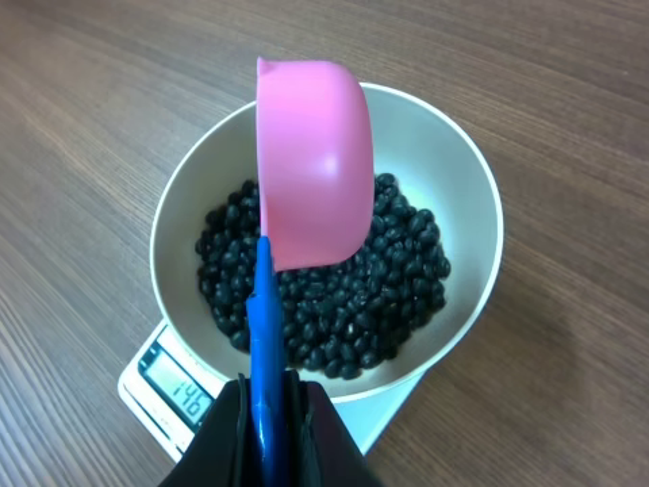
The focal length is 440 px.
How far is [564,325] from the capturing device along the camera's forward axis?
27.0 cm

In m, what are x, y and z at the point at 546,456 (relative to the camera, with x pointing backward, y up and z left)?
(-0.245, -0.113, -0.117)

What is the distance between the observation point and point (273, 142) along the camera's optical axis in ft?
0.398

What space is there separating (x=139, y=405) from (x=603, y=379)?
27.4 cm

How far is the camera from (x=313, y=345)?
0.235 m

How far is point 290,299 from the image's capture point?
0.245 m

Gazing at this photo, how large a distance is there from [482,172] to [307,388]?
152 mm

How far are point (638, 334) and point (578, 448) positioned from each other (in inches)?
2.86

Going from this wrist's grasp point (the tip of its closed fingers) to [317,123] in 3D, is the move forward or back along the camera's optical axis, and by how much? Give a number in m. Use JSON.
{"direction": "forward", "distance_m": 0.029}

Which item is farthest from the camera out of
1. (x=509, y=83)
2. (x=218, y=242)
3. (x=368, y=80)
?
(x=368, y=80)

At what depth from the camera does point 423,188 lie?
25.9cm

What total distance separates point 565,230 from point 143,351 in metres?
0.285

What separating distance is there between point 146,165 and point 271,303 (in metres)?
0.327

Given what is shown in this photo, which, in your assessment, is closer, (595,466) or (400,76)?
(595,466)

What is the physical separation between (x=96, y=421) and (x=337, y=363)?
0.187 meters

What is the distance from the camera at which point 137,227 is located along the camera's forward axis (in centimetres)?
34.7

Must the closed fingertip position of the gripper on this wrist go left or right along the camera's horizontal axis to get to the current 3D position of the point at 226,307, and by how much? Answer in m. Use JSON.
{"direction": "left", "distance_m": 0.044}

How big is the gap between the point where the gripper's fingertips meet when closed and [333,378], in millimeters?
138

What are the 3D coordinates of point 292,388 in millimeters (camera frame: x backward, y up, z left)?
(-85, -28, 6)

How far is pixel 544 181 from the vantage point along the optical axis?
12.12 inches

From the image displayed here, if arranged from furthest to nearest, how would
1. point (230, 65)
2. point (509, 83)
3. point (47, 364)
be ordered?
point (230, 65) → point (509, 83) → point (47, 364)

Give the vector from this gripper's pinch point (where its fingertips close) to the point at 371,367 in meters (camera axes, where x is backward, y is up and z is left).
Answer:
(-0.134, -0.029, -0.034)

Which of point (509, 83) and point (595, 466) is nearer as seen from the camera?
point (595, 466)

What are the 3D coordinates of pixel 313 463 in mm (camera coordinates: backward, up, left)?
(-63, -32, 2)

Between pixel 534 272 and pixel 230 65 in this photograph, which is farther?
pixel 230 65

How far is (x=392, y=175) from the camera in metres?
0.269

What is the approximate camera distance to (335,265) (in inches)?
9.94
